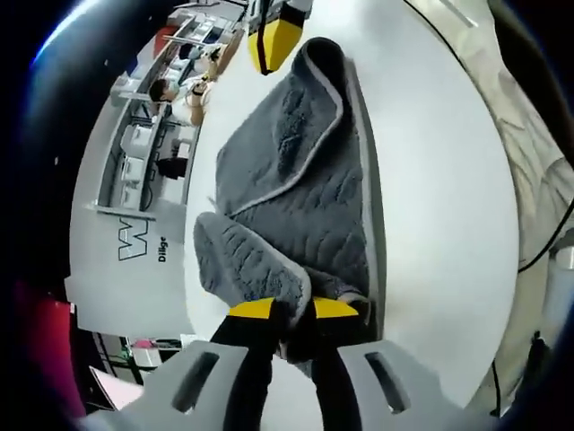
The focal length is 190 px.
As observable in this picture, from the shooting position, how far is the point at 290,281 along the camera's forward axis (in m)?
0.130

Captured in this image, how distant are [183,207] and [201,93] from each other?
1097mm

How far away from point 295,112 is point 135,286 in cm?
302.1

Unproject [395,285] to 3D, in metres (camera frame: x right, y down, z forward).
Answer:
(0.063, 0.042, 0.097)

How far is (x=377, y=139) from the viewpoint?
0.380 ft

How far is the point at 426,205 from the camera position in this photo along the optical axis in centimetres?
8.7

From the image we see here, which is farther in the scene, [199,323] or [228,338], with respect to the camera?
[199,323]

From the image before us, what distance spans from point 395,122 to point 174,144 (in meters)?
3.074

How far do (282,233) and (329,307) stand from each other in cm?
10.1

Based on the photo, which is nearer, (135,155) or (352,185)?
(352,185)

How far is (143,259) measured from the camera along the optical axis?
2.088 meters

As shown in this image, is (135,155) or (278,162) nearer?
(278,162)

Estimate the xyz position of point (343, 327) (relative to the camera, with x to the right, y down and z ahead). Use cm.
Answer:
(2.3, 4.9, 7.1)

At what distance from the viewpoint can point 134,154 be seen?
1.673 metres

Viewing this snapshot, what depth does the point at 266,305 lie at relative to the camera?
9.6 centimetres

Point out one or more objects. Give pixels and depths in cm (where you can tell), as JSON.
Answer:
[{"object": "dark cable", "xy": [549, 244]}, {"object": "seated person", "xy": [179, 94], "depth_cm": 119.0}, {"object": "round white table", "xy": [430, 180], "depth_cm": 8.5}, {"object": "grey quilted towel", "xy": [305, 180], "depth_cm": 16.3}]

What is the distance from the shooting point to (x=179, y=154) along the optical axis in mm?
2277

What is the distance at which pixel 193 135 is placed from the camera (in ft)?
7.494
